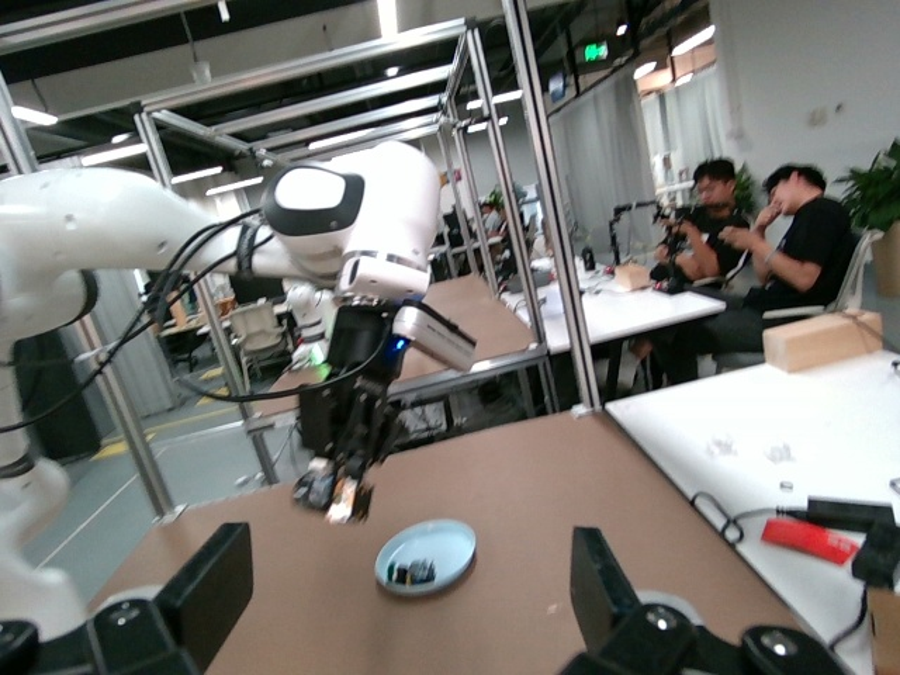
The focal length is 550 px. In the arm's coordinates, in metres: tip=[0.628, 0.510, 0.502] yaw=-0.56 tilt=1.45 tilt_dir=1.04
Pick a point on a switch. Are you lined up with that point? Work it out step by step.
Switch: pixel (338, 492)
Where the gripper would land, going straight down: below the picture
Error right in the picture ≈ -0.131 m
Error up in the picture ≈ 0.318 m
Picture right, in the arm's axes = (cos(yaw), sin(yaw)) = (cos(-0.56), sin(-0.56)) = (0.847, -0.531)
Picture up, in the arm's axes = (-sin(yaw), cos(yaw)) = (0.531, 0.847)
Move = error right × picture right + error up × picture up = -0.131 × (0.847, -0.531) + 0.318 × (0.531, 0.847) = (0.058, 0.339) m
New position = tip + move = (0.628, 0.510) + (0.058, 0.339) = (0.686, 0.849) m
Length of the move = √(0.058² + 0.339²) = 0.344 m
Lined up (within 0.02 m)? 0.344 ≥ 0.02, so no
